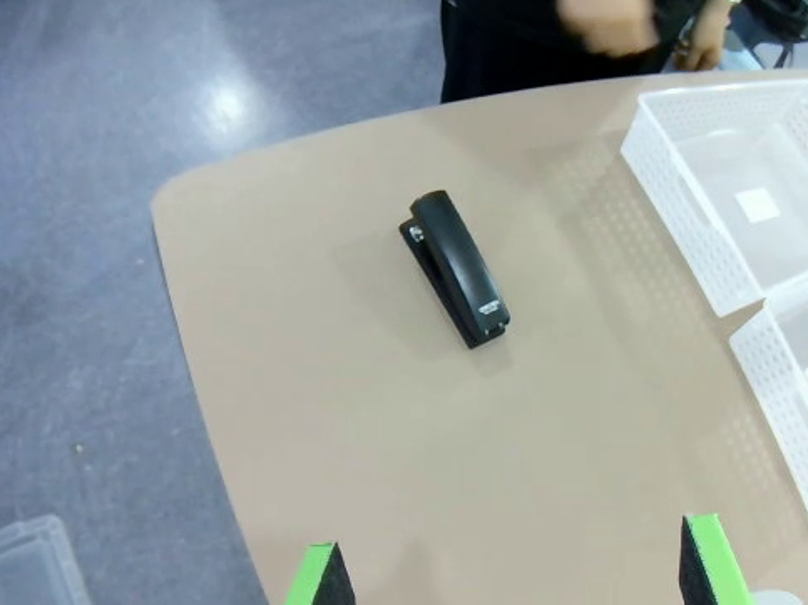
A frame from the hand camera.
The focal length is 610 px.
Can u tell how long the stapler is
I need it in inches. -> Approximately 4.7in
